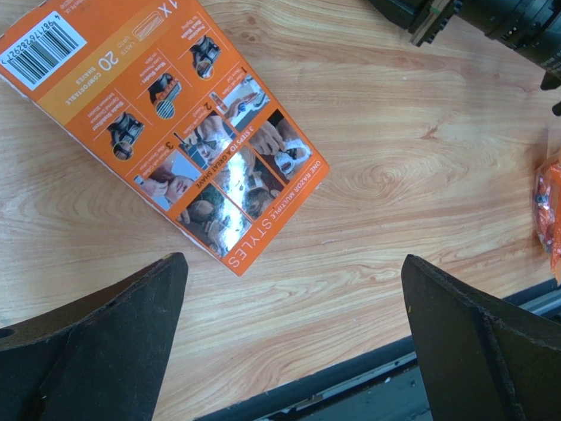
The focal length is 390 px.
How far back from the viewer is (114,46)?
0.651 ft

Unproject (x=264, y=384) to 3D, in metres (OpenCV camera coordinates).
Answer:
(-0.012, 0.141, 0.311)

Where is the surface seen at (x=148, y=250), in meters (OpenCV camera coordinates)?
(-0.084, 0.026, 0.249)

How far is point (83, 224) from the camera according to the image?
22.9 centimetres

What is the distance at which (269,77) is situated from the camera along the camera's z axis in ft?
0.88

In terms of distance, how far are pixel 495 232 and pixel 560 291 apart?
0.818 ft

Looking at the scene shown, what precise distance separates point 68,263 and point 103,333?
164mm

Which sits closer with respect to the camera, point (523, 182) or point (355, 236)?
point (355, 236)

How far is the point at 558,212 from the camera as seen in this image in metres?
0.44

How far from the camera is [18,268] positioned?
0.22 m

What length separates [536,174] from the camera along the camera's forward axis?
17.68 inches

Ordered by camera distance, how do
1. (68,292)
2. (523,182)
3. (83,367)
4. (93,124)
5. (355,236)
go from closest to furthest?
(83,367) < (93,124) < (68,292) < (355,236) < (523,182)

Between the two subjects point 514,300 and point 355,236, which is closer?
point 355,236

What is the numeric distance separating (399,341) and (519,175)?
24.1 centimetres

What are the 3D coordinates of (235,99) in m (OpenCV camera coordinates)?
(-0.027, -0.066, 0.232)

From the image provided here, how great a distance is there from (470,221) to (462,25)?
195mm

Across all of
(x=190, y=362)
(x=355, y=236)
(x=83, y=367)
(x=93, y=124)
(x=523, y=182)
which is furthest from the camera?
(x=523, y=182)

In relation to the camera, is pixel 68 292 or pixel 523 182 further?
pixel 523 182

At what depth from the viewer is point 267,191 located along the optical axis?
9.93 inches

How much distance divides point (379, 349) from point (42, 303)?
294 mm

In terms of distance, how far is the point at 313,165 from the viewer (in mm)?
266

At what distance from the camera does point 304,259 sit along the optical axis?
1.017 ft

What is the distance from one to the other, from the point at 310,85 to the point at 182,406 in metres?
0.25
